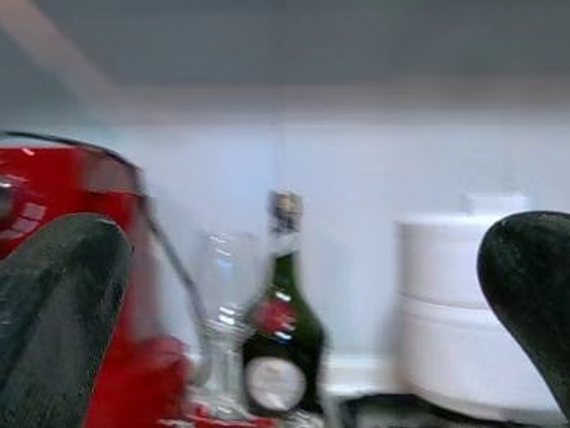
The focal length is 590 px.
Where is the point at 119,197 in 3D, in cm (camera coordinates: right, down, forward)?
(-16.0, -1.6, 56.4)

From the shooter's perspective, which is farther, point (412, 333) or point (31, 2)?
point (31, 2)

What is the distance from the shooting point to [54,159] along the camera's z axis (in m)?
0.522

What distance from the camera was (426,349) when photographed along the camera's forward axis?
527mm

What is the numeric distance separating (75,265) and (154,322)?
618 mm

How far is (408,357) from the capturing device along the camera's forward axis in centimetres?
55.4

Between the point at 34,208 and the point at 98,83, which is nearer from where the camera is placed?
the point at 34,208

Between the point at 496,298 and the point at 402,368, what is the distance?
0.489m

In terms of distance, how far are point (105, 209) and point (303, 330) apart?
0.233 m

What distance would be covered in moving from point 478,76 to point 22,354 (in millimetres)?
795

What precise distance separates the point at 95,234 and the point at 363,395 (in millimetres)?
552

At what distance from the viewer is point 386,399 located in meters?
0.574

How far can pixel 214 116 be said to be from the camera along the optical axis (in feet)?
2.502

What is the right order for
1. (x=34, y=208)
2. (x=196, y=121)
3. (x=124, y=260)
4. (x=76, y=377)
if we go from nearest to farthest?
(x=76, y=377) < (x=124, y=260) < (x=34, y=208) < (x=196, y=121)

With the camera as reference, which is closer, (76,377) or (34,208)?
(76,377)

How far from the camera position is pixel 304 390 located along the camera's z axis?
60.8 cm

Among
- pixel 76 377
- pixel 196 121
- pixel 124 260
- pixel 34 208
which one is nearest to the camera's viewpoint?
pixel 76 377

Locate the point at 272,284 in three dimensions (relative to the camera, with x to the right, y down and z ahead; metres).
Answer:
(-0.014, 0.074, 0.629)

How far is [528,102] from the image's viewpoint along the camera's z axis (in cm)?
78.0

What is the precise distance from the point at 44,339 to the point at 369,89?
736mm

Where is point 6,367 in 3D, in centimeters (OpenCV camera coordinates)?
(-2.8, 1.5, 5.9)

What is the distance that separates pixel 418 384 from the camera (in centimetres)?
53.6

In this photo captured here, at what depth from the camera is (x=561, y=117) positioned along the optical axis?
0.780 meters
